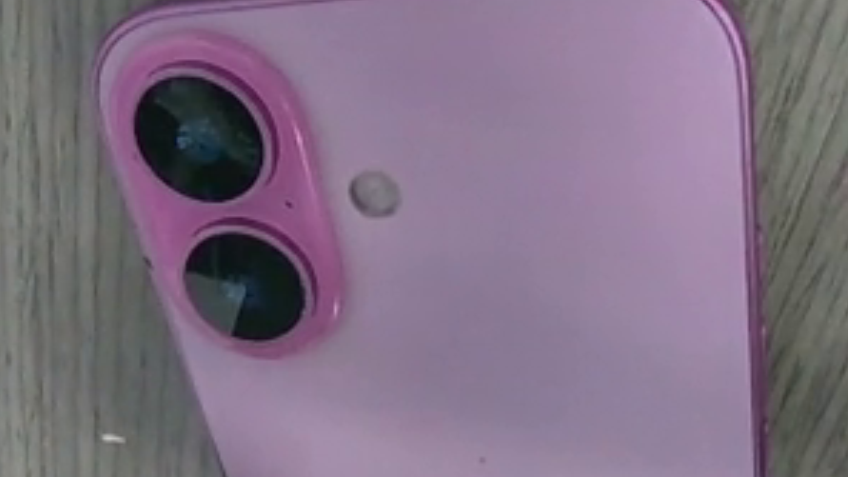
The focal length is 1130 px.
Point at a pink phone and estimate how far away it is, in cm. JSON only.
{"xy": [443, 204], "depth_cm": 12.3}
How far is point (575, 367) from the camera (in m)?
0.133
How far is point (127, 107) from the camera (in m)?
0.117
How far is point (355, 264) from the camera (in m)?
0.128
